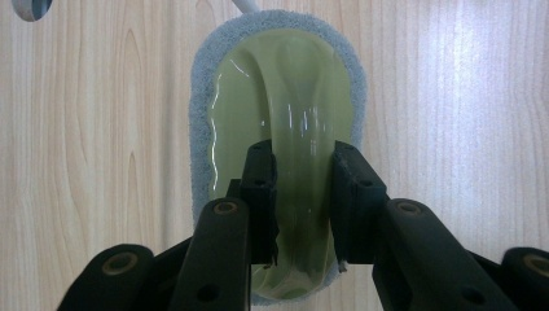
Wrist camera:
How far off is point (x=178, y=27) from whoever took this picture (centimetres)? Just the number.
21.0
So how far away from us is point (x=16, y=84) in this picture (centimetres)? Just the number.
25.2
Measure point (x=478, y=97) to point (x=503, y=268), straight line. Use centimetres. Just the number.
13.9
Range to point (x=438, y=202) (centimetres)? Just the number.
17.1
How far away does the scrubber at (x=279, y=122) sit from the point where this was shot (centimetres)? Just the number.
9.5
Tell me: point (x=210, y=26) or point (x=503, y=268), which is nearer the camera?
point (x=503, y=268)
How far from point (x=16, y=84) is the scrubber at (x=279, y=122) (centimetres)? Just the number.
28.8
